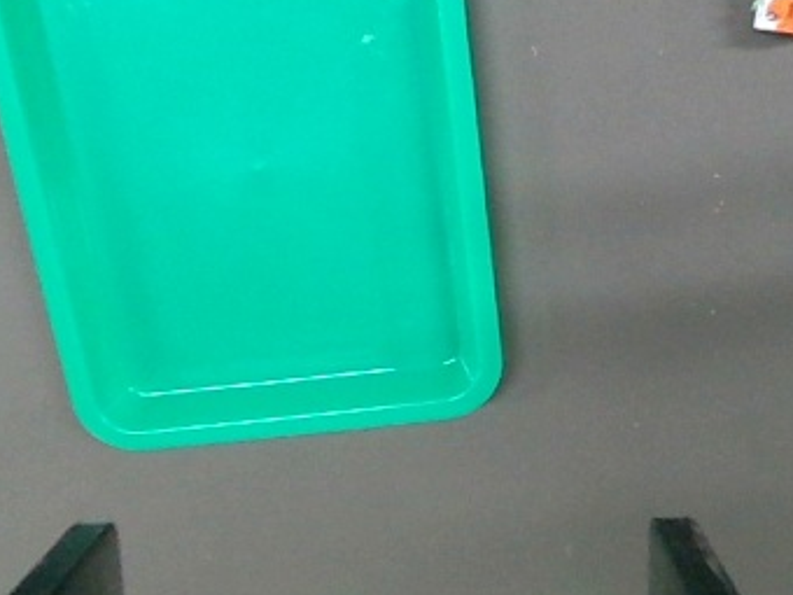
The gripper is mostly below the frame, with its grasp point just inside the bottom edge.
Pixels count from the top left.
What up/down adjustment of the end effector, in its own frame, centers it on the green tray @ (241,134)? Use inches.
The gripper should go 3.6 in up.

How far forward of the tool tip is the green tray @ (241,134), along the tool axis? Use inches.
Something like 14.8 in.

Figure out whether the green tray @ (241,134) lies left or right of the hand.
Should be left.

